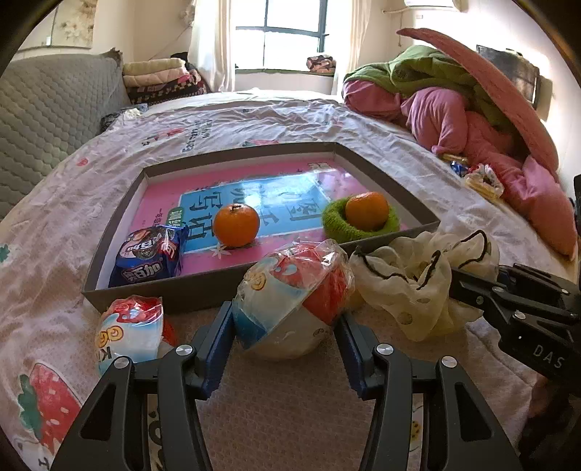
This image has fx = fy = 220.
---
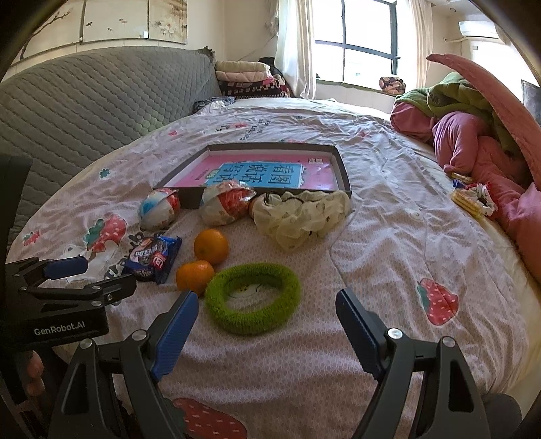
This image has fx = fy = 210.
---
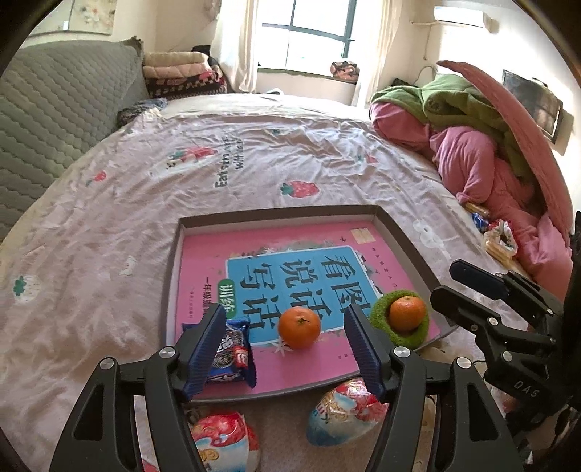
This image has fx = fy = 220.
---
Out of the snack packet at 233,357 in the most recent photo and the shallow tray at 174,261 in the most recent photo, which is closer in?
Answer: Going with the snack packet.
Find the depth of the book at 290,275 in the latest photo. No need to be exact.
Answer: About 26 cm from the camera.
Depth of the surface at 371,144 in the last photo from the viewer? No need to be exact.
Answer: Approximately 63 cm.
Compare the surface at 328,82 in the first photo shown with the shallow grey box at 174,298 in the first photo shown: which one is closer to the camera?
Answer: The shallow grey box at 174,298 in the first photo shown is closer to the camera.
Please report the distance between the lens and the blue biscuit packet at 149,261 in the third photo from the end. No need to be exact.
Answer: Somewhere near 14 cm.
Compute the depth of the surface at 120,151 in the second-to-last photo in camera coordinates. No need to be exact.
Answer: Approximately 60 cm.
